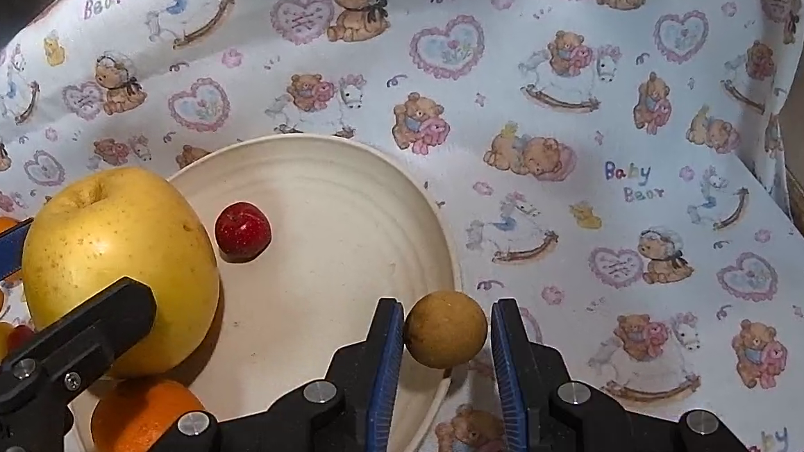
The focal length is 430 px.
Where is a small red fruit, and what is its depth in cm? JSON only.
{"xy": [242, 232], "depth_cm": 18.0}
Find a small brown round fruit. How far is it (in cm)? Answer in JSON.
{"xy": [447, 326], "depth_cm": 11.4}
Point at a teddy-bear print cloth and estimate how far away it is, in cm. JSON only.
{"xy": [571, 44], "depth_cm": 19.8}
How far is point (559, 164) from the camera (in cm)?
22.8
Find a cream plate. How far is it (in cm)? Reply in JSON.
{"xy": [358, 235], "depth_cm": 18.9}
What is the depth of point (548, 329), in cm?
16.8
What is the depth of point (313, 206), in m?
0.201
